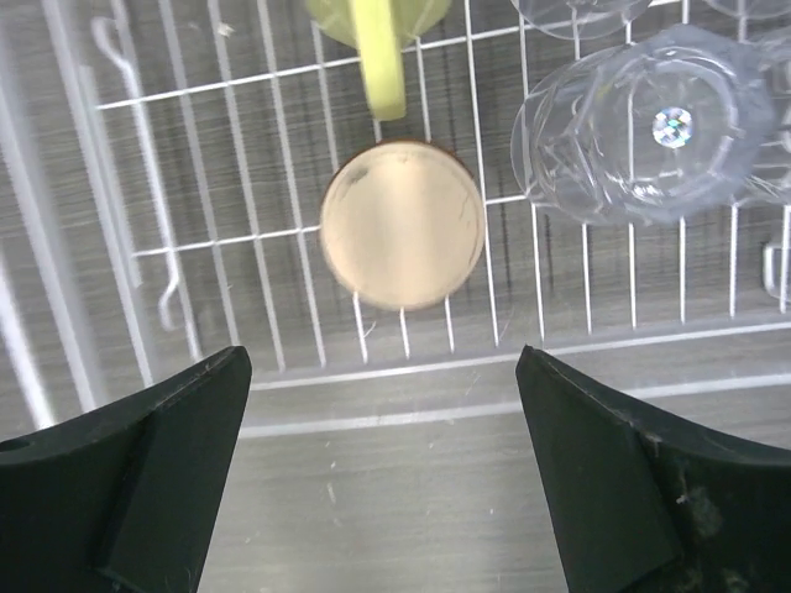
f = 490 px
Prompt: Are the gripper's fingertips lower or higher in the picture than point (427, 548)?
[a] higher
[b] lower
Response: [a] higher

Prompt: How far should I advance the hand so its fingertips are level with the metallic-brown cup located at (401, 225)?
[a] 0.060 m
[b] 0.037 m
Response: [a] 0.060 m

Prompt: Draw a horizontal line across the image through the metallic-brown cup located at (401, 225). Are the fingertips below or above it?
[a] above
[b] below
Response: [b] below

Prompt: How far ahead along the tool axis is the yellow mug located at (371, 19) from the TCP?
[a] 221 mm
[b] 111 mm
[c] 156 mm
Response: [b] 111 mm

